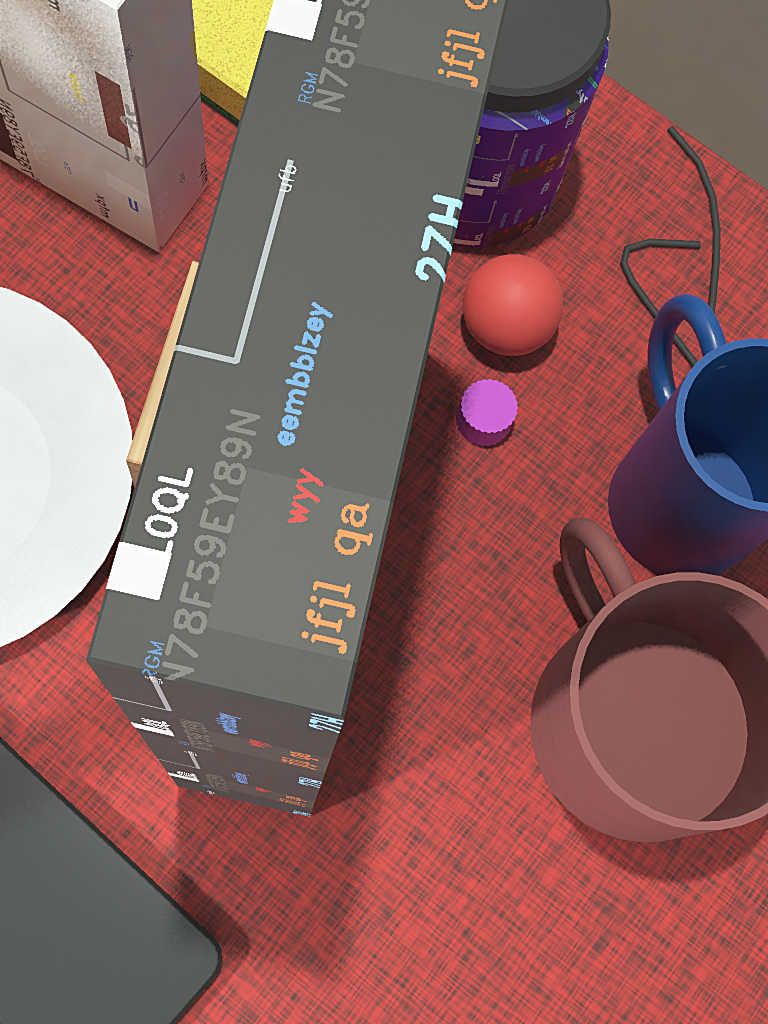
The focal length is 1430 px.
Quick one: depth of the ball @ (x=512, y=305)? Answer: Its depth is about 58.6 centimetres.
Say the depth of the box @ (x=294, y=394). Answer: I'd estimate 30.5 centimetres.
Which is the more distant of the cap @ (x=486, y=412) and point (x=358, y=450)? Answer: The cap @ (x=486, y=412) is more distant.
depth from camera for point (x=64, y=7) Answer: Approximately 47.5 centimetres.
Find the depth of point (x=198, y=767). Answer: About 46.2 centimetres.
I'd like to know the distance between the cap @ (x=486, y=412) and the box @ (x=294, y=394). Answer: Estimated: 29.9 centimetres.
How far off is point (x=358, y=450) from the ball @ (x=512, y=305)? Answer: About 29.8 centimetres, straight-line.
